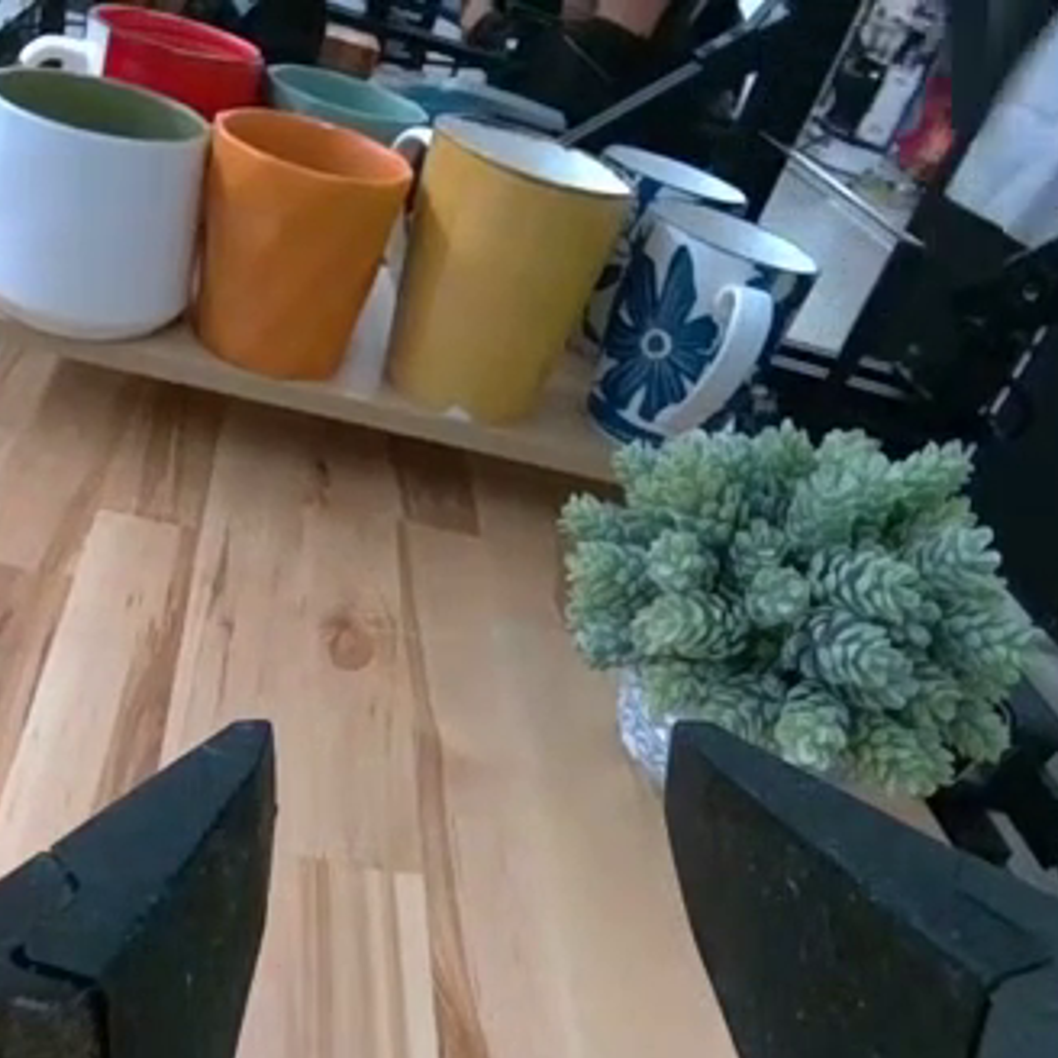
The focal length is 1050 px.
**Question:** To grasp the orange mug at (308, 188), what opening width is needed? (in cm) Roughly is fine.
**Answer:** roughly 8 cm

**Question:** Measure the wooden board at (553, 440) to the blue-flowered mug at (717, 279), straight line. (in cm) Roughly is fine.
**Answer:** roughly 11 cm

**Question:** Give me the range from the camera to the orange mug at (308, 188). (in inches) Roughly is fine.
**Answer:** roughly 17 in

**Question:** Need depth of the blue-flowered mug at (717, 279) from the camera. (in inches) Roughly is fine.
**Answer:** roughly 18 in

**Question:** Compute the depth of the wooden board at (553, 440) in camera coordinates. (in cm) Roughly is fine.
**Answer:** roughly 51 cm

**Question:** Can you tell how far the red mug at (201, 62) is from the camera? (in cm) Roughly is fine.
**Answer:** roughly 51 cm

